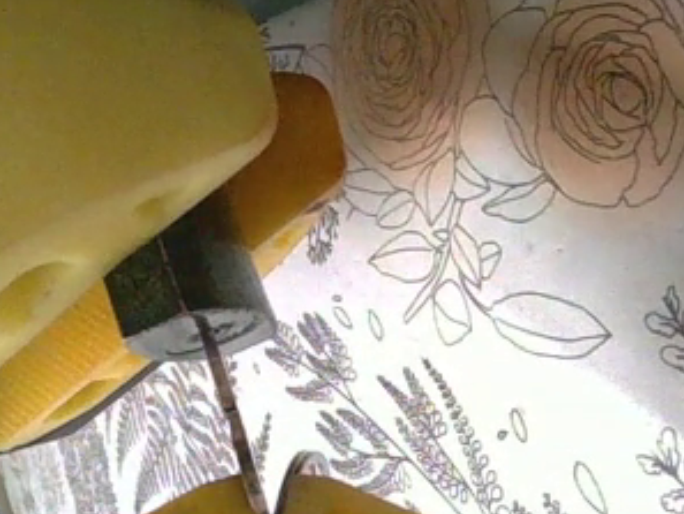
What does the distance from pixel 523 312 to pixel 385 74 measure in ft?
0.147

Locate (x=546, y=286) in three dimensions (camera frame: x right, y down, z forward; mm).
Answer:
(26, 4, 120)

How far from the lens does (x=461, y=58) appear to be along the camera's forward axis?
128 mm

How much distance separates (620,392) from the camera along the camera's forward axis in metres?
0.112

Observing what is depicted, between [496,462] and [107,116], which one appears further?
[496,462]

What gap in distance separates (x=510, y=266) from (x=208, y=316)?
4.8 cm

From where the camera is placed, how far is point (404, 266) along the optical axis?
0.146m

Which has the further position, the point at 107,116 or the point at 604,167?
the point at 604,167

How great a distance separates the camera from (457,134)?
131mm

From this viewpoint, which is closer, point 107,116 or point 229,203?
point 107,116

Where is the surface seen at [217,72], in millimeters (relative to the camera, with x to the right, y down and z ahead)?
(-12, -17, 83)

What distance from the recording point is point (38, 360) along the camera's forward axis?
0.364 feet

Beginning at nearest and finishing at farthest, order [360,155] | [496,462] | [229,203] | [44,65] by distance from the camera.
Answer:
[44,65]
[229,203]
[496,462]
[360,155]

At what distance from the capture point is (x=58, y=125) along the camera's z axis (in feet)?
0.238

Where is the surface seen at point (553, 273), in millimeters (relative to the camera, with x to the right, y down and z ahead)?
(27, 2, 118)

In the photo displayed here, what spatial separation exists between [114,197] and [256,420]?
0.428ft

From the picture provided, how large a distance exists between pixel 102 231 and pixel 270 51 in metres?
0.105

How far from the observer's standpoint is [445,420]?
14.1 cm

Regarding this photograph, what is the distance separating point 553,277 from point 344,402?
5.9 cm

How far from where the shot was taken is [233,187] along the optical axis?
0.351 feet

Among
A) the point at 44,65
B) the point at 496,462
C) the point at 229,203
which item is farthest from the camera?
the point at 496,462

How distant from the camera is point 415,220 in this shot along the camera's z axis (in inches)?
5.58

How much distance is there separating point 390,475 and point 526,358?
42mm
